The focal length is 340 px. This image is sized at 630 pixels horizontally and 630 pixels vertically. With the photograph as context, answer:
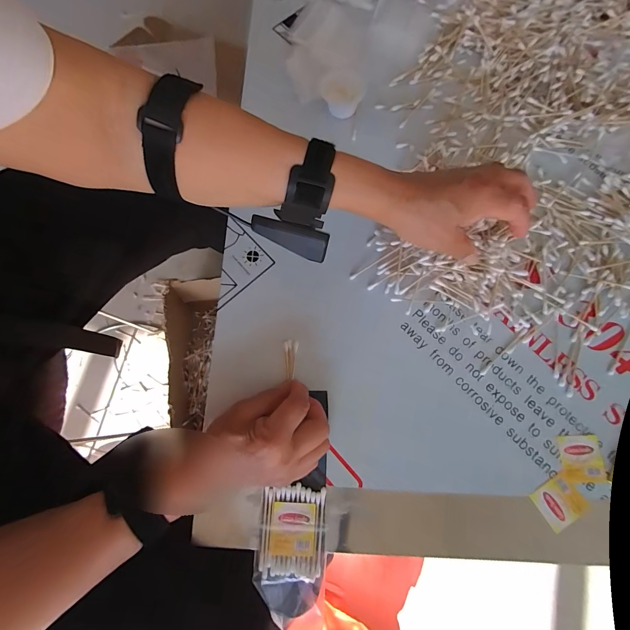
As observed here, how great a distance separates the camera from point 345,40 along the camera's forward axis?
43.7 cm

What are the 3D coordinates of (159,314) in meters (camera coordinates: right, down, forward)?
(-0.385, -0.001, 0.833)

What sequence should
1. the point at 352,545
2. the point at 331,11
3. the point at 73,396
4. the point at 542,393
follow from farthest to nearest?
the point at 73,396, the point at 331,11, the point at 542,393, the point at 352,545

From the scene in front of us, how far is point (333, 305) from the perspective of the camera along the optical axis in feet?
1.244

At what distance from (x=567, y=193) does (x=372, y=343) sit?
294 mm

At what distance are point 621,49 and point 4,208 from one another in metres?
0.754

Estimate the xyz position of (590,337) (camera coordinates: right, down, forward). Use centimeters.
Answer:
(29.3, 2.3, 35.9)

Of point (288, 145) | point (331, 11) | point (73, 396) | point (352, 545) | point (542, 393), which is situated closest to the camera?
point (288, 145)

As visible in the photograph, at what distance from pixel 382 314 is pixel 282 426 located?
0.165m

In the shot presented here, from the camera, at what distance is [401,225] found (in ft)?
0.924

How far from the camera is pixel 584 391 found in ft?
1.150

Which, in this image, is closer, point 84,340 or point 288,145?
point 288,145

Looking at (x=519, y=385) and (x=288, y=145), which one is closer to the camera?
(x=288, y=145)

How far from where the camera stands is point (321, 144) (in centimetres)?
26.8

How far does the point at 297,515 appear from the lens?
0.318 metres

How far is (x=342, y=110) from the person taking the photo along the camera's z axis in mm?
421

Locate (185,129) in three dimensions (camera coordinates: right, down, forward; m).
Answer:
(-0.087, -0.125, 0.228)

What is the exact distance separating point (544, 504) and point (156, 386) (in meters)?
0.758

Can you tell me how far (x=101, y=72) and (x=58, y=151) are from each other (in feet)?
0.181

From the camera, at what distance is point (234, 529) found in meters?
0.323

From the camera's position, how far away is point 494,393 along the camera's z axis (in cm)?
35.1

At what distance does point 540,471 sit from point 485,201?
0.877ft

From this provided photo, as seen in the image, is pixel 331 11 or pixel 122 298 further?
pixel 122 298
